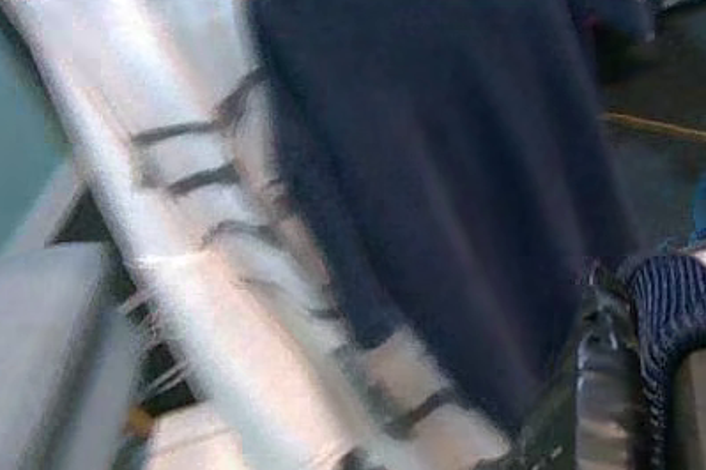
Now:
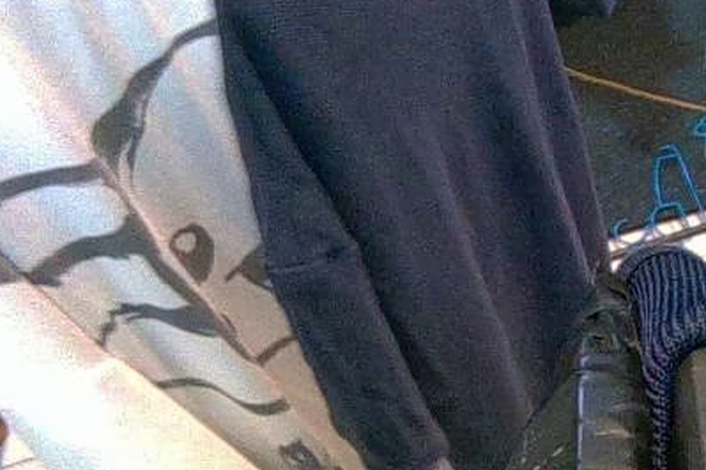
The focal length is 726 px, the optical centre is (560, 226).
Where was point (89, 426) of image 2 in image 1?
[201, 292]
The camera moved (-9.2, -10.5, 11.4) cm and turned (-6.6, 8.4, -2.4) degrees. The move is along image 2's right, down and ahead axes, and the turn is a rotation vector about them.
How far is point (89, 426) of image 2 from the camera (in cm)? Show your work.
In image 1: (201, 292)
Lens distortion: small
Without the rotation = (201, 292) rotated by (6.6, -8.4, 2.4) degrees = (57, 191)
Shift in y = 191 - 426 = -235 px
Pixels from centre = 191 - 226 = -35 px
Depth = (focal length * move down - pixels from centre * move ahead) / shift = (726 * (-10.5) - (-35) * 11.4) / (-235) = (-7623 - (-399)) / (-235) = -7224 / (-235) = 30.7 cm
